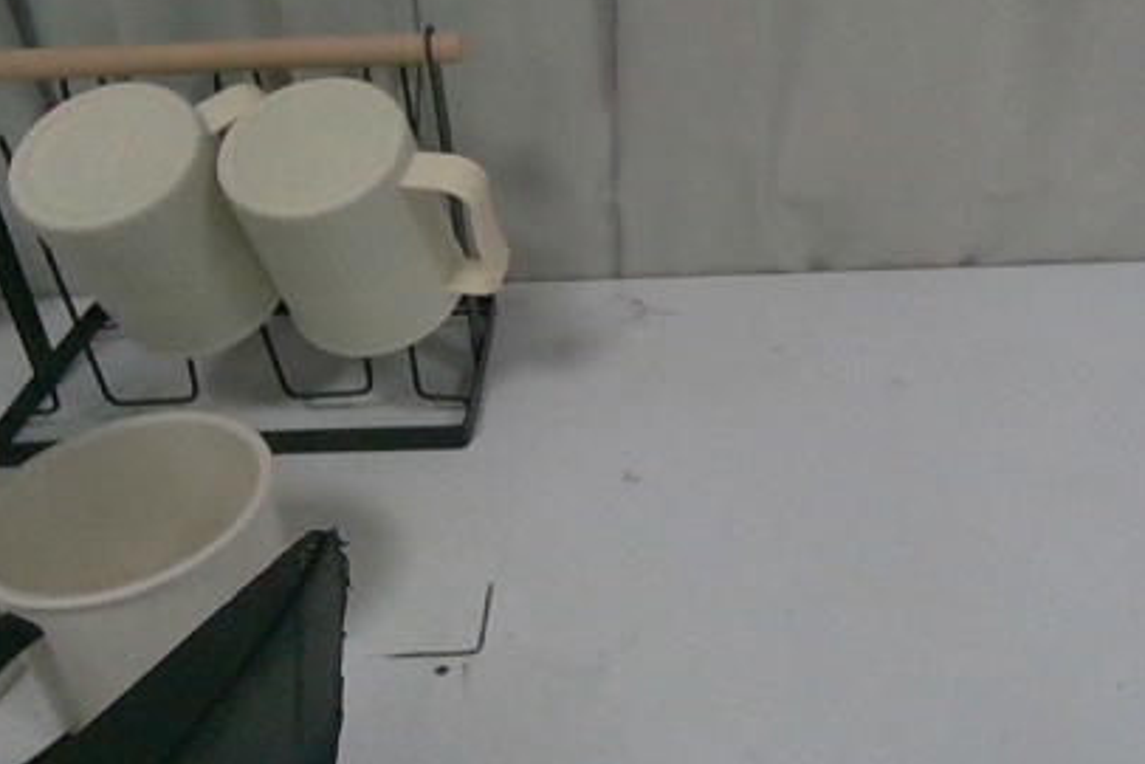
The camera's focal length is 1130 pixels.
Side to side, the width of the small white mug at (331,184) is about 9 centimetres.
